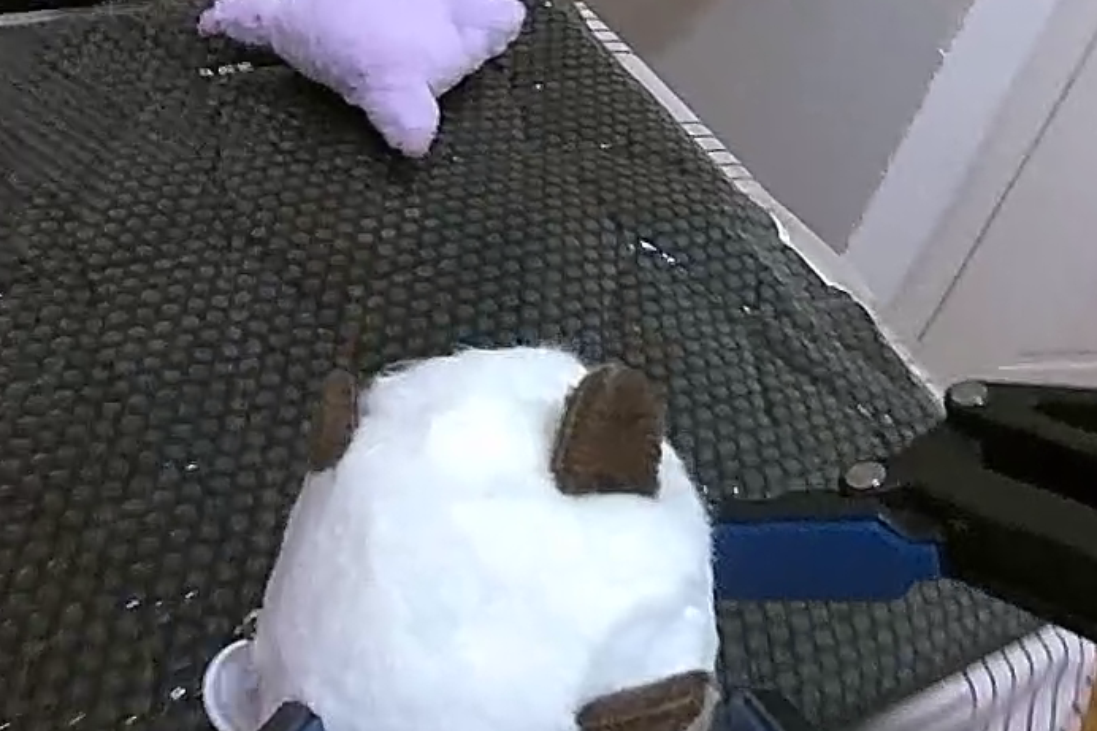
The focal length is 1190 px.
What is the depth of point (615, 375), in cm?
16.2
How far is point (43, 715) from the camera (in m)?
0.248
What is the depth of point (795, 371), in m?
0.404
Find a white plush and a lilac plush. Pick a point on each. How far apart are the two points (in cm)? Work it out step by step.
White plush: pixel (452, 604), depth ≈ 15.3 cm
Lilac plush: pixel (392, 38), depth ≈ 41.2 cm
Offset in the image plane ≈ 17.5 cm
Depth offset = 41.2 - 15.3 = 25.9 cm
Straight-line distance = √(offset in the image plane² + depth offset²) = √(17.5² + 25.9²) = 31.3 cm
